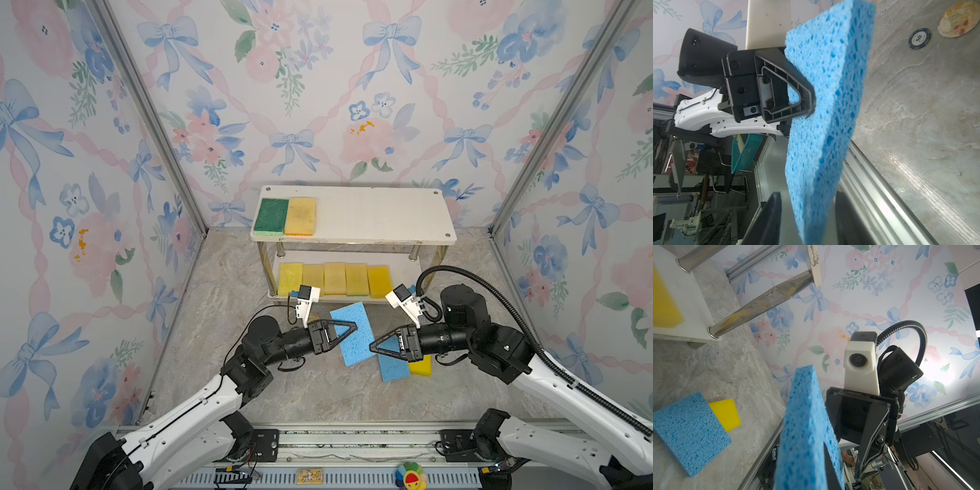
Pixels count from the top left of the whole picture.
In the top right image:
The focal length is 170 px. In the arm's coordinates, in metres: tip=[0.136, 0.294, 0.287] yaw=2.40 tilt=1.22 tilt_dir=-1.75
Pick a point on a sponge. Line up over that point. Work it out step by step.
Sponge: pixel (827, 98)
Going straight down, the gripper lands at: (966, 194)
Error right in the image ≈ 0.032 m (measured in the arm's xy plane; from this camera angle, the point appears left of the landing spot)
Error up in the image ≈ 0.045 m
Image right, in the arm's axes = (cos(yaw), sin(yaw)) = (cos(2.40), sin(2.40)) = (-0.737, 0.675)
Image up, in the arm's axes = (-sin(yaw), cos(yaw)) = (-0.675, -0.737)
Move = error right × image right + error up × image up = 0.032 × (-0.737, 0.675) + 0.045 × (-0.675, -0.737) = (-0.054, -0.012) m
Target = tip + move = (0.136, 0.294) + (-0.054, -0.012) = (0.082, 0.282) m
Distance to move = √((-0.054)² + (-0.012)²) = 0.055 m
Lined up before the move (within 0.02 m)? 0.055 ≥ 0.02, so no
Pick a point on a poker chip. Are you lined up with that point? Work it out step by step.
Poker chip: pixel (919, 38)
Going straight down, the gripper lands at: (966, 194)
Error right in the image ≈ 0.014 m (measured in the arm's xy plane; from this camera angle, the point appears left of the landing spot)
Error up in the image ≈ 0.260 m
Image right, in the arm's axes = (cos(yaw), sin(yaw)) = (cos(2.40), sin(2.40)) = (-0.737, 0.675)
Image up, in the arm's axes = (-sin(yaw), cos(yaw)) = (-0.675, -0.737)
Move = error right × image right + error up × image up = 0.014 × (-0.737, 0.675) + 0.260 × (-0.675, -0.737) = (-0.186, -0.182) m
Target = tip + move = (0.136, 0.294) + (-0.186, -0.182) = (-0.050, 0.112) m
Distance to move = √((-0.186)² + (-0.182)²) = 0.260 m
Lined up (within 0.02 m)? 0.260 ≥ 0.02, so no
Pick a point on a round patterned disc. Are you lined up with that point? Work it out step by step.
Round patterned disc: pixel (959, 18)
Going straight down, the gripper lands at: (966, 194)
Error right in the image ≈ 0.076 m (measured in the arm's xy plane; from this camera angle, the point appears left of the landing spot)
Error up in the image ≈ 0.247 m
Image right, in the arm's axes = (cos(yaw), sin(yaw)) = (cos(2.40), sin(2.40)) = (-0.737, 0.675)
Image up, in the arm's axes = (-sin(yaw), cos(yaw)) = (-0.675, -0.737)
Move = error right × image right + error up × image up = 0.076 × (-0.737, 0.675) + 0.247 × (-0.675, -0.737) = (-0.223, -0.131) m
Target = tip + move = (0.136, 0.294) + (-0.223, -0.131) = (-0.087, 0.163) m
Distance to move = √((-0.223)² + (-0.131)²) = 0.259 m
Lined up (within 0.02 m)? 0.259 ≥ 0.02, so no
